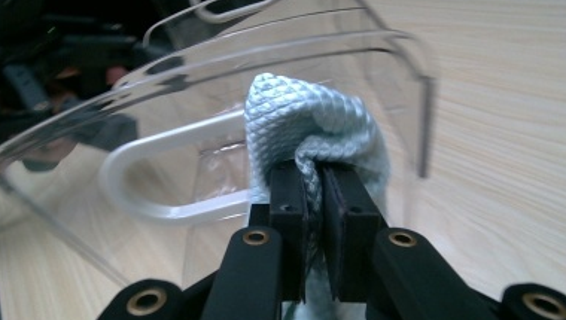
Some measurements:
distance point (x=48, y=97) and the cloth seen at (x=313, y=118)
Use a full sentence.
Taking depth into account, point (x=48, y=97) and the cloth seen at (x=313, y=118) are 6.9 inches apart.
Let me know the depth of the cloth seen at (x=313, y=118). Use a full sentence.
The distance from the camera to the cloth seen at (x=313, y=118) is 3.6 inches.
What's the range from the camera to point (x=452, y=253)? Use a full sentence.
Along the camera's viewing axis, point (x=452, y=253) is 7.4 inches out.
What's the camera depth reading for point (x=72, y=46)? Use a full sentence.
Point (x=72, y=46) appears at a camera distance of 8.9 inches.
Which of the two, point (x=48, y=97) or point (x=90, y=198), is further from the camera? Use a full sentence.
Of point (x=48, y=97) and point (x=90, y=198), the one sitting further away is point (x=90, y=198).
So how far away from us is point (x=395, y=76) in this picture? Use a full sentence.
The estimated depth of point (x=395, y=76) from the camera is 13.1 inches.
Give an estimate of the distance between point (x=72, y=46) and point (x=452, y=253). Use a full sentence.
As the crow flies, point (x=72, y=46) to point (x=452, y=253) is 11.2 inches.
